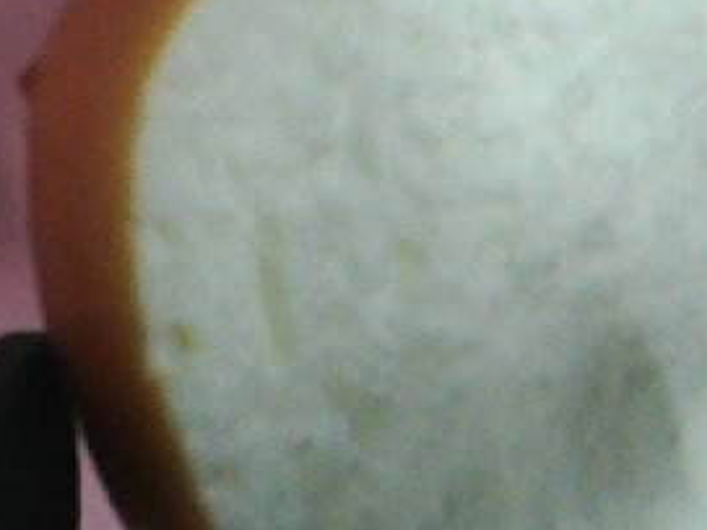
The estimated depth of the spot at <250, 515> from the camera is 0.113 m.
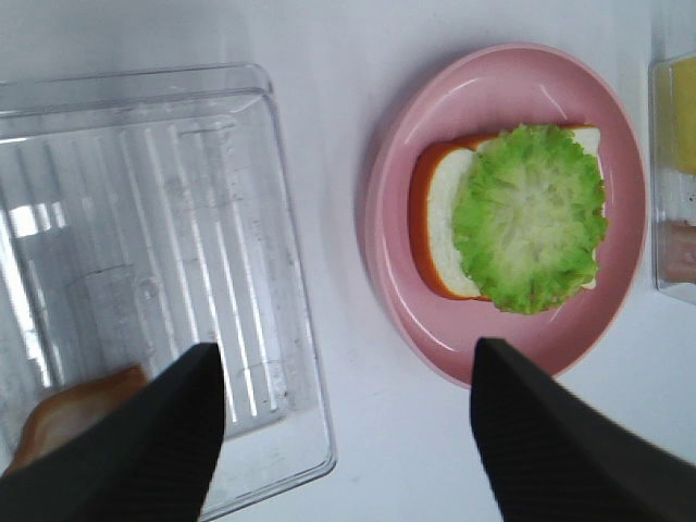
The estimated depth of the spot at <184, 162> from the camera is 0.267 m.
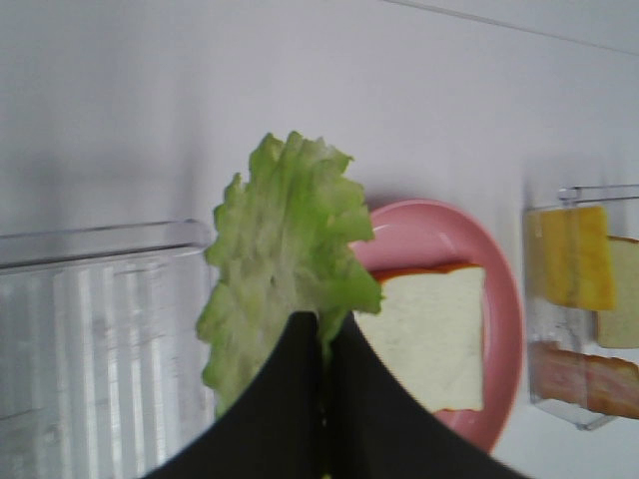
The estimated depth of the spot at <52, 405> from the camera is 0.243 m.
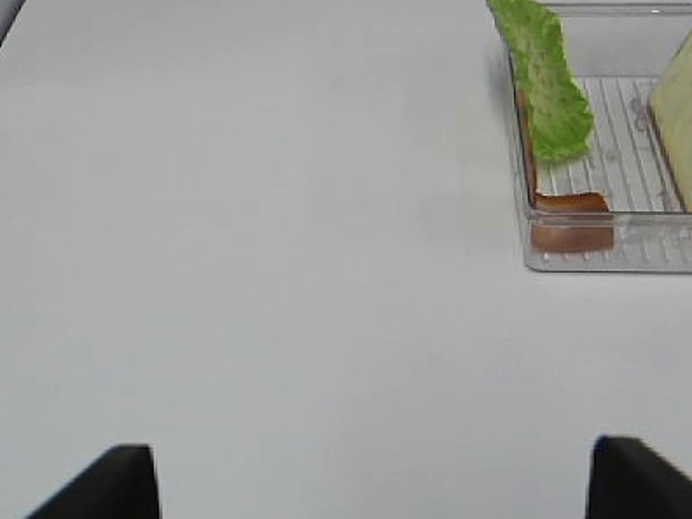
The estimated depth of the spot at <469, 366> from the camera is 0.429 m.
